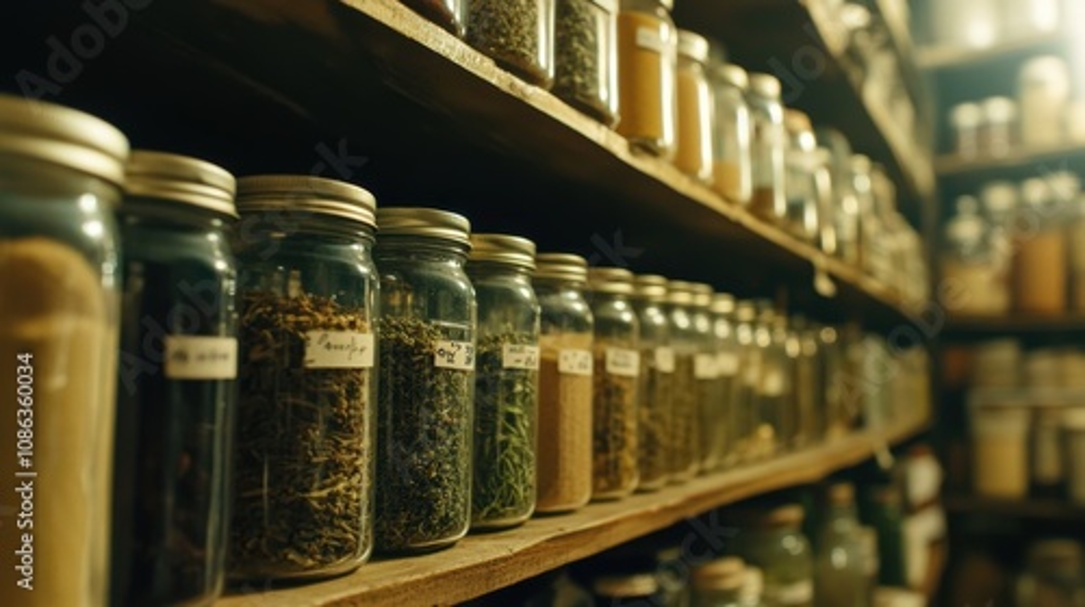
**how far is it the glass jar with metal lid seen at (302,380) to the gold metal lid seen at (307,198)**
9.6 centimetres or so.

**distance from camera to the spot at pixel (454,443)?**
Roughly 69.8 centimetres from the viewpoint.

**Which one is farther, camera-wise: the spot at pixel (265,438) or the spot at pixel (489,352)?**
The farther one is the spot at pixel (489,352).

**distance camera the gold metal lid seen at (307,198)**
About 62.3 centimetres.

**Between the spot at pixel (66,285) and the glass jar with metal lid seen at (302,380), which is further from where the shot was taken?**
The farther one is the glass jar with metal lid seen at (302,380).

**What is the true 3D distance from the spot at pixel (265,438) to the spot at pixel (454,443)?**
roughly 13.6 centimetres

